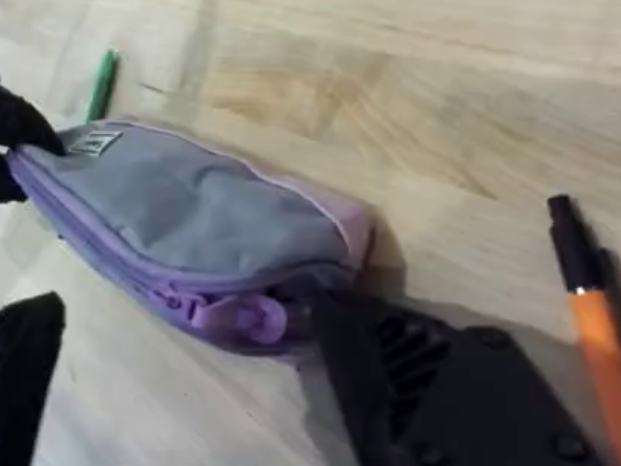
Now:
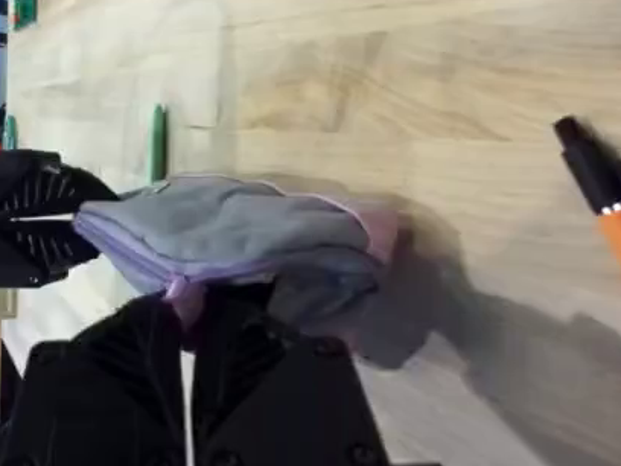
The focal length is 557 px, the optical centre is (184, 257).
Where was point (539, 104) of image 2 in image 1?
[535, 174]
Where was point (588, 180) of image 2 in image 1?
[569, 259]
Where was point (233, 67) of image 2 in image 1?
[211, 38]
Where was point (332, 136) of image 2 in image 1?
[310, 143]
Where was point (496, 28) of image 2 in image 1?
[510, 89]
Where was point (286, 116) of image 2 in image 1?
[263, 107]
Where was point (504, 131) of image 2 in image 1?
[493, 189]
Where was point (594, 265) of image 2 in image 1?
[549, 333]
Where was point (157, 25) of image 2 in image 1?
out of view
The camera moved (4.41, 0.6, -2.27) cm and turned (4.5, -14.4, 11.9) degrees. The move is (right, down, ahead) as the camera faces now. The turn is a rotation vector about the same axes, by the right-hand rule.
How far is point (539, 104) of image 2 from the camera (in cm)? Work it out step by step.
Same point in image 1: (535, 174)
Lens distortion: small
With the camera's turn undone = (535, 174) rotated by (-4.5, 14.4, -11.9) degrees = (736, 104)
Parallax in x = 736 - 539 = 197 px
Pixels from centre = 736 - 184 = 552 px
Depth = (focal length * move right - pixels from centre * move ahead) / parallax = (557 * 4.41 - 552 * (-2.27)) / 197 = (2456.37 - (-1253.04)) / 197 = 3709.41 / 197 = 18.8 cm
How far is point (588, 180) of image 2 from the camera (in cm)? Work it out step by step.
Same point in image 1: (569, 259)
Lens distortion: small
With the camera's turn undone = (569, 259) rotated by (-4.5, 14.4, -11.9) degrees = (817, 192)
Parallax in x = 817 - 588 = 229 px
Pixels from centre = 817 - 184 = 633 px
Depth = (focal length * move right - pixels from centre * move ahead) / parallax = (557 * 4.41 - 633 * (-2.27)) / 229 = (2456.37 - (-1436.91)) / 229 = 3893.28 / 229 = 17.0 cm
